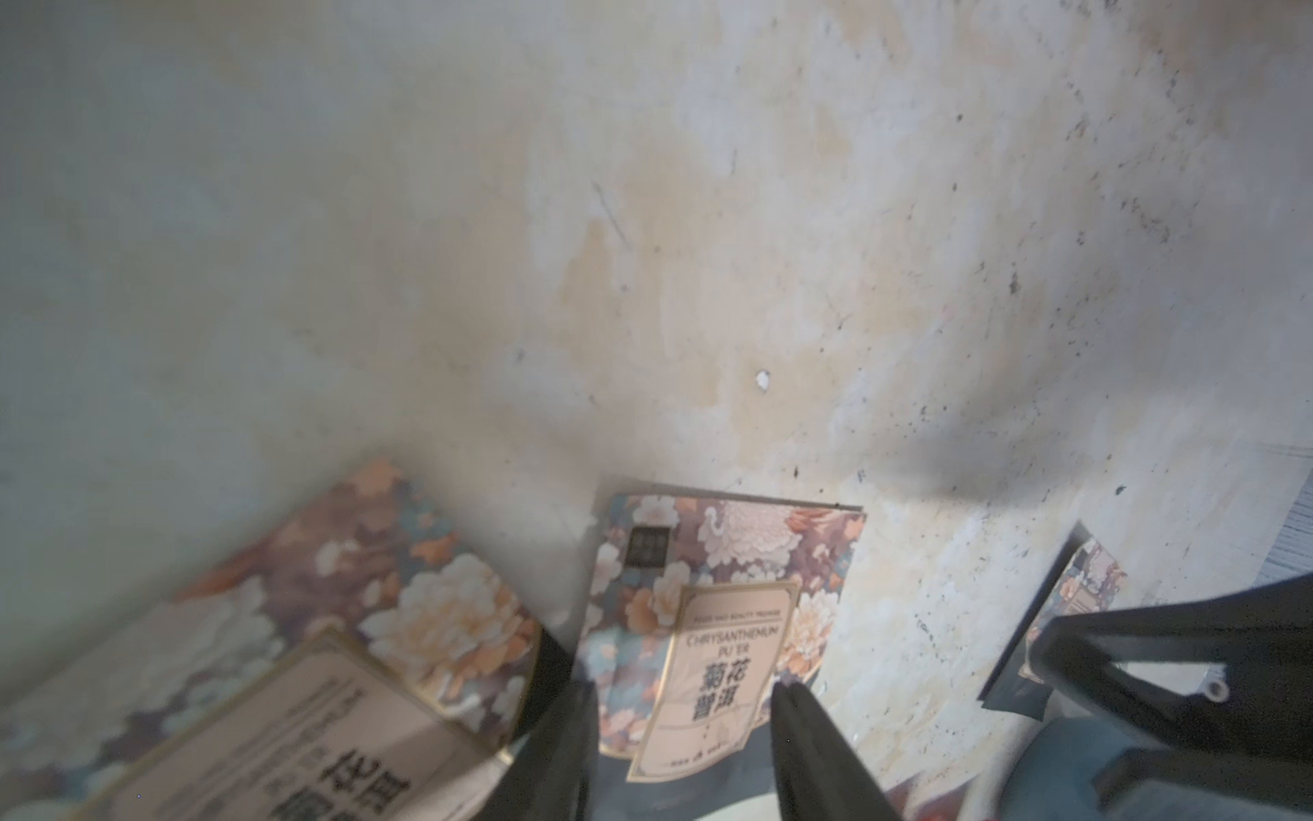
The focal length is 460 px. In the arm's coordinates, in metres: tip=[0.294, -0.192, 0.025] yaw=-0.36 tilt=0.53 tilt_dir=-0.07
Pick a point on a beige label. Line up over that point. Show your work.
Beige label: at (732, 631)
Going straight down, the gripper lands at: (646, 654)
Gap right in the picture: about 0.024 m
Gap up in the picture: about -0.004 m
Picture right, in the arm's axes = (cos(yaw), sin(yaw)) = (cos(-0.36), sin(-0.36)) = (0.936, -0.352)
Picture up, in the arm's axes = (-sin(yaw), cos(yaw)) = (0.352, 0.936)
Move = gap right * picture right + gap up * picture up = 0.024 * (0.936, -0.352) + (-0.004) * (0.352, 0.936) = (0.021, -0.012) m
Goal = tip + move = (0.294, -0.192) + (0.021, -0.012) = (0.315, -0.204) m
Length of the move = sqrt(0.021^2 + (-0.012)^2) = 0.024 m
Lined up to begin with (within 0.02 m)? 0.024 >= 0.02, so no
